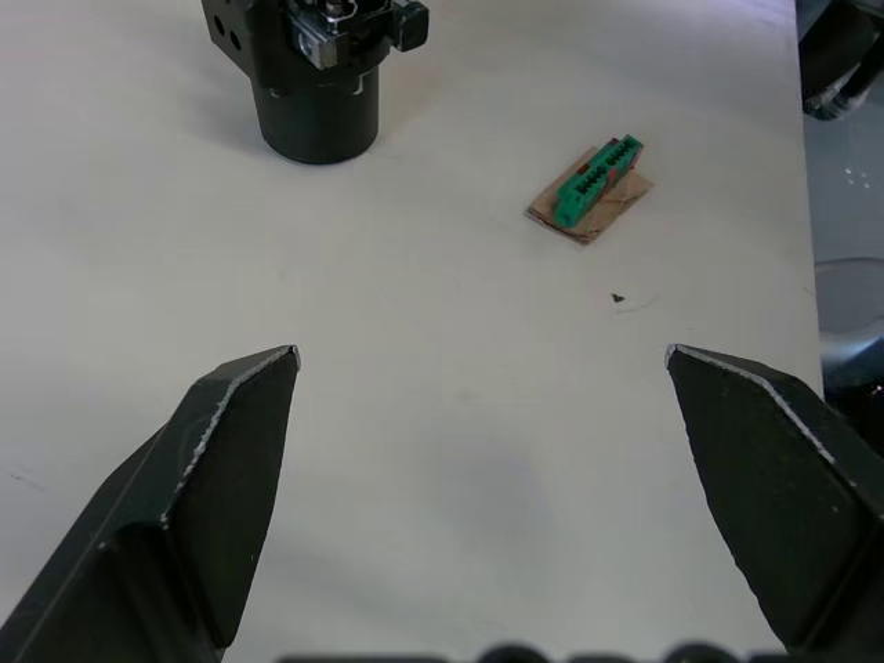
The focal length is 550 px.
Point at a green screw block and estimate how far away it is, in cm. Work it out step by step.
Position in the image: (609, 166)
Endpoints: (583, 167), (607, 191)
Span in pixels = sqrt((607 - 583)**2 + (191 - 167)**2) = 34 px
Real span ~ 1.4 cm
Distance from the camera = focal length * real span / span in pixels = 550 * 1.4 / 34 = 22.6 cm
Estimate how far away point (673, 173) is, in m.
0.23
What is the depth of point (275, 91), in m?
0.18
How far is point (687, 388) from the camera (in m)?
0.10
